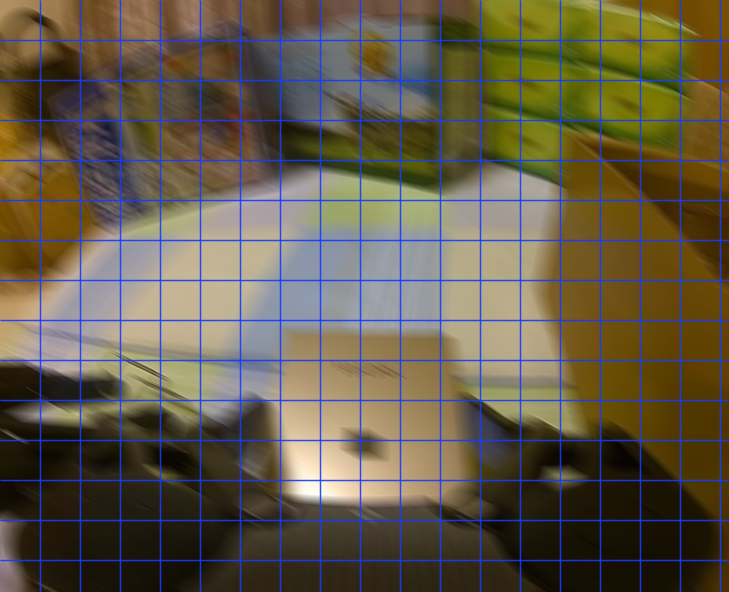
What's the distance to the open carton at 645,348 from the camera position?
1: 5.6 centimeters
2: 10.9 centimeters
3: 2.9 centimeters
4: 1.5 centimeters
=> 2
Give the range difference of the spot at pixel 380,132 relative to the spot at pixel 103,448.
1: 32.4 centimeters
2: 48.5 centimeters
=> 1
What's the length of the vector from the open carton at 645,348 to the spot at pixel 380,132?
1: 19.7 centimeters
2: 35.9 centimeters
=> 2
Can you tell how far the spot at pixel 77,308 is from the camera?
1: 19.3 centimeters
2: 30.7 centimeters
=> 2
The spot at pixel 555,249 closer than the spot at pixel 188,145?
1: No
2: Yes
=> 2
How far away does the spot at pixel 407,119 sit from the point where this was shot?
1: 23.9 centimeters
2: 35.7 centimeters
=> 2
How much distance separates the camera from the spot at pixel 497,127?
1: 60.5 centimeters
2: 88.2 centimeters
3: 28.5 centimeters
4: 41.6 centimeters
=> 4
